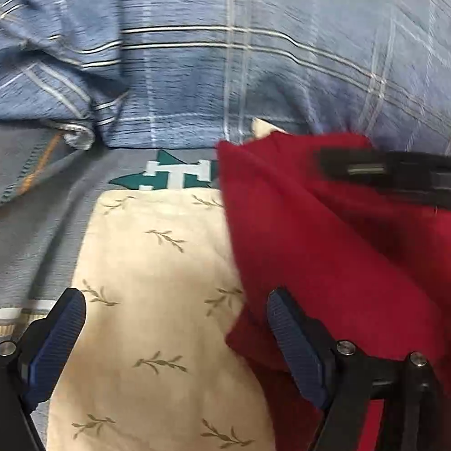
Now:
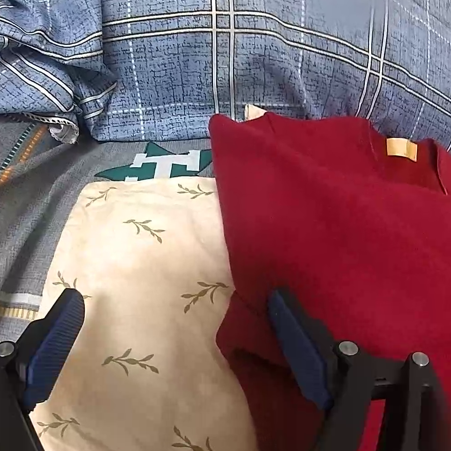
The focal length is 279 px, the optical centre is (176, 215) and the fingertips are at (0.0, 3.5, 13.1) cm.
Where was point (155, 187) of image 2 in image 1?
[171, 197]
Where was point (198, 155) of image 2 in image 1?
[208, 165]
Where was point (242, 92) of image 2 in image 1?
[251, 106]
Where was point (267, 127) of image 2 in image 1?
[272, 147]
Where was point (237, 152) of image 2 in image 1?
[244, 173]
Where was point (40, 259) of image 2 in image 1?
[62, 266]
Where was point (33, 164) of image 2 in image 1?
[51, 171]
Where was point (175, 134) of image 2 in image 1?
[185, 143]
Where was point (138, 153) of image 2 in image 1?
[149, 161]
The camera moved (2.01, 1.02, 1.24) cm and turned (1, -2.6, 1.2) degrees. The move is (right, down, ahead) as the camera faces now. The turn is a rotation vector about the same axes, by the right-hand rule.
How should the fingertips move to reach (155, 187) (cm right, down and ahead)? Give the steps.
Same point in image 1: (171, 197)
Lens distortion: small
With the camera's turn undone = (171, 197) rotated by (-1, 2.6, -1.2) degrees = (183, 202)
Shift in x = 183 - 155 = 28 px
Pixels from centre = 183 - 176 = 7 px
Depth = (focal length * move right - pixels from centre * move ahead) / shift = (279 * 2.01 - 7 * 1.24) / 28 = (560.79 - 8.68) / 28 = 552.11 / 28 = 19.7 cm
Right of the camera = (x - centre x) * depth / focal length = (155 - 176) * 19.7 / 279 = -1.5 cm
Down from the camera = (y - centre y) * depth / focal length = (187 - 215) * 19.7 / 279 = -2.0 cm
From the fingertips = (right, down, depth) - fingertips = (-1.5, -2.0, 19.7) - (0.0, 3.5, 13.1) = (-1.5, -5.5, 6.6) cm
Between the fingers? no
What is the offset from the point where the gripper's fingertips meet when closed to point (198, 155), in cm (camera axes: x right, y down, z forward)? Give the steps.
Same point in image 1: (208, 165)
Lens distortion: small
With the camera's turn undone = (208, 165) rotated by (-1, 2.6, -1.2) degrees = (220, 169)
Shift in x = 220 - 198 = 22 px
Pixels from centre = 220 - 176 = 44 px
Depth = (focal length * move right - pixels from centre * move ahead) / shift = (279 * 2.01 - 44 * 1.24) / 22 = (560.79 - 54.56) / 22 = 506.23 / 22 = 23.0 cm
Right of the camera ≈ 1.9 cm
Down from the camera ≈ -5.1 cm
From the fingertips = (right, down, depth) - fingertips = (1.9, -5.1, 23.0) - (0.0, 3.5, 13.1) = (1.9, -8.6, 9.9) cm
Between the fingers? no
